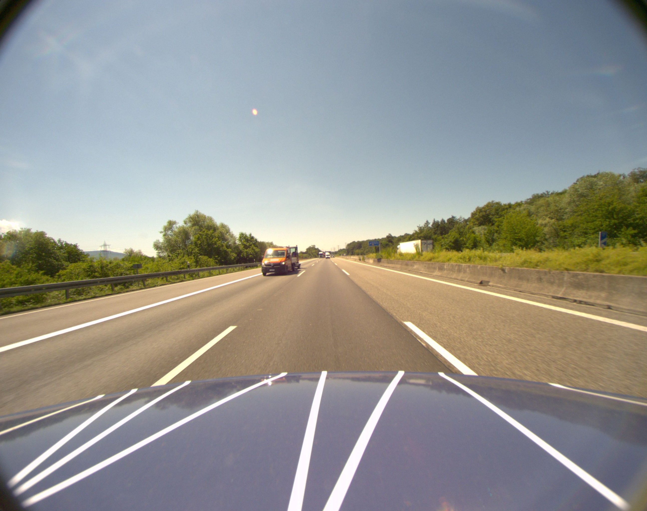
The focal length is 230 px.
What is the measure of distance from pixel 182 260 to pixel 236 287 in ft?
43.8

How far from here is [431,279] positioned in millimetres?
12876

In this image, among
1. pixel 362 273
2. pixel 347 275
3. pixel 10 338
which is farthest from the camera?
pixel 362 273

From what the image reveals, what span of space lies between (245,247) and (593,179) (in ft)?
186

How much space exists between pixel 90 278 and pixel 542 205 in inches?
2427

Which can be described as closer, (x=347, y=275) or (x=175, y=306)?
(x=175, y=306)

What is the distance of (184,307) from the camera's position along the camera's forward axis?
7931 mm

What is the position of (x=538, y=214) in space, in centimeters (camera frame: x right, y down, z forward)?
(3628, -731, 3858)

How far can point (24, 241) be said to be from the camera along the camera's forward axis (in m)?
42.8

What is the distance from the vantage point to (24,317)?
723 centimetres

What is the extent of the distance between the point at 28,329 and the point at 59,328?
864 mm

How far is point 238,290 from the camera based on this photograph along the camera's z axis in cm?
1134

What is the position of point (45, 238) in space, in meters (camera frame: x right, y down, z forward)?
(-58.45, -4.08, 47.60)

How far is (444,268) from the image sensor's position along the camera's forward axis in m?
13.5

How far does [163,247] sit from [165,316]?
135 ft

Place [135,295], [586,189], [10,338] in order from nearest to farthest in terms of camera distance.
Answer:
[10,338] → [135,295] → [586,189]

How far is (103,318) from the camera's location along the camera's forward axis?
675 cm

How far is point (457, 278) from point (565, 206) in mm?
38993

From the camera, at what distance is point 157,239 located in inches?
1596

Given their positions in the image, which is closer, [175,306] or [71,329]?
[71,329]

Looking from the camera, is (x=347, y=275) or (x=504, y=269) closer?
(x=504, y=269)

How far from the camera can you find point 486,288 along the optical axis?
9.44 metres

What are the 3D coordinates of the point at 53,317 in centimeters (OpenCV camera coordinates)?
(-864, 188, 725)
